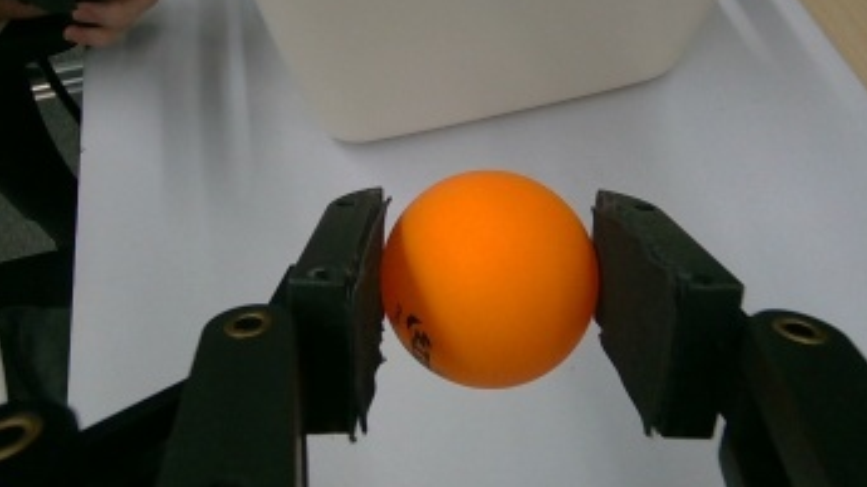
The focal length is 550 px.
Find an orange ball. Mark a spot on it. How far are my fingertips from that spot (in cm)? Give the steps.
Where the fingertips would meet: at (477, 222), depth ~ 11.2 cm
Orange ball: at (488, 252), depth ~ 7.3 cm
Forward = object depth - fingertip depth = 7.3 - 11.2 = -3.9 cm
Right of the fingertips ~ -0.2 cm
Down from the fingertips ~ 0.2 cm
Distance = sqrt(forward**2 + right**2 + down**2) = sqrt((-3.9)**2 + (-0.2)**2 + 0.2**2) = 3.9 cm
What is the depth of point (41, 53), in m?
0.362
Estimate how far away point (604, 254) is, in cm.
9.0
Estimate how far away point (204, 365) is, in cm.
6.0
